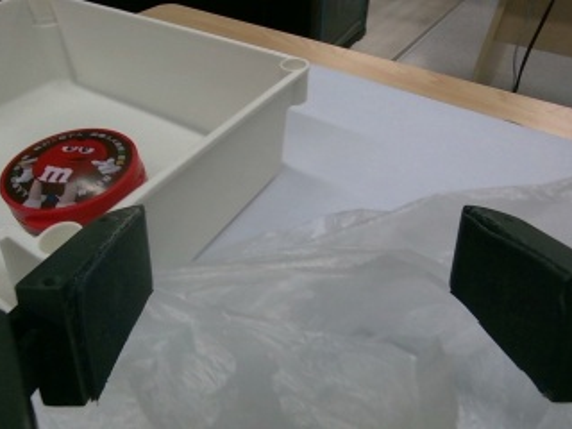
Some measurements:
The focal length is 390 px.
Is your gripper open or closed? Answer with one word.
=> Open
How far does the bag near <331, 322> lie from the point of view of this shot?
=> 207 millimeters
Determine whether pixel <272, 256> is located at a distance greater than 560 millimeters from the camera.
=> Nope
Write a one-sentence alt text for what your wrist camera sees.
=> Two dark gripper fingers over clear plastic on a table, beside a white tray holding a round red M&M's tin.
Relative to the camera, is pixel <474, 136> nearer than pixel <531, 269>?
=> Nope
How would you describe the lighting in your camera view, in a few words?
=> Rather dim indoor lighting
Relative to pixel <133, 302>, how far back does pixel <308, 292> sit?
=> 132 millimeters
